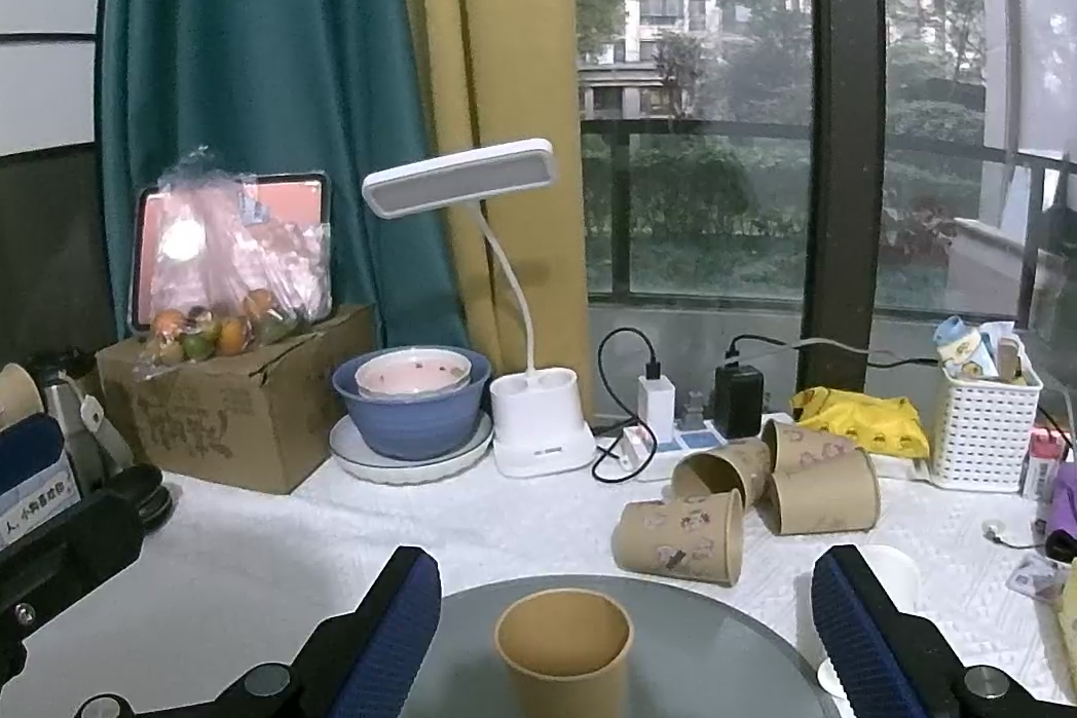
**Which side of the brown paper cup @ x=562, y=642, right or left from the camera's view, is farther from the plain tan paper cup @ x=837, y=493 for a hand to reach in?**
Left.

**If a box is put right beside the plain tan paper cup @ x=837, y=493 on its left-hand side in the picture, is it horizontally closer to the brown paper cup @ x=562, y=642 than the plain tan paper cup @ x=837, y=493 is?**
Yes.

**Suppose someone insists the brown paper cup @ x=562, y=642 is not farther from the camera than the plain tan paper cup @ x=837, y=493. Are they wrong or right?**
Right.

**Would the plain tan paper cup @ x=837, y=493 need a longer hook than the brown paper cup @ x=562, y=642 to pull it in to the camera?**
Yes.

